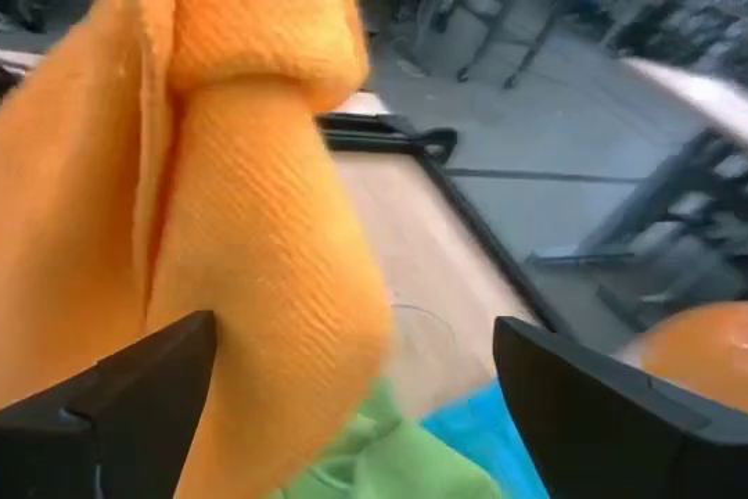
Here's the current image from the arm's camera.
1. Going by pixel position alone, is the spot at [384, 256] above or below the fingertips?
above
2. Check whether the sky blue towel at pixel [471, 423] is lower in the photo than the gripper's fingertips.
yes
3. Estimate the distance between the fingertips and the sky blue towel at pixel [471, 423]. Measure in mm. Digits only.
311
